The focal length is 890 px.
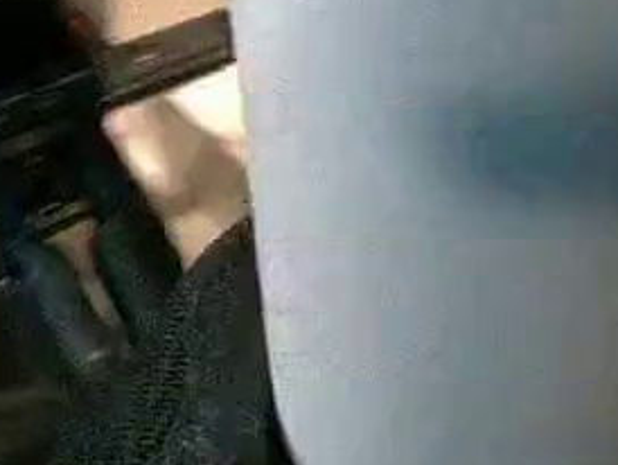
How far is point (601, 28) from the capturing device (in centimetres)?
4.5

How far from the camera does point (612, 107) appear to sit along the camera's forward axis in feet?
0.154

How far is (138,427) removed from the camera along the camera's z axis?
7.2 cm

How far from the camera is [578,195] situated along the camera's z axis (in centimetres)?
5.0

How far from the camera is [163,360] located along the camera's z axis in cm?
7.7

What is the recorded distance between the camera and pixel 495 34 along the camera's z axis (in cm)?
4.7

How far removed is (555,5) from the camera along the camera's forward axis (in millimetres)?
45
